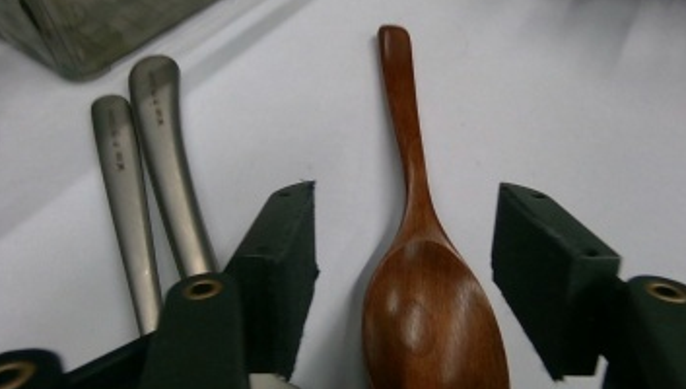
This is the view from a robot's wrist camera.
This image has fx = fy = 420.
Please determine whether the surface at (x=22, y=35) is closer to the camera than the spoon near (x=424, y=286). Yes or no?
No.
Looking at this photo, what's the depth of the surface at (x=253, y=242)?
~7.4 centimetres.
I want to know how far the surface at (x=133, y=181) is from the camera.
~14.3 centimetres.
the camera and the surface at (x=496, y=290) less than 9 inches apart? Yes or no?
Yes.
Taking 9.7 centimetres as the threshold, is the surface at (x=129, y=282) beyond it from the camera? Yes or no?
Yes.
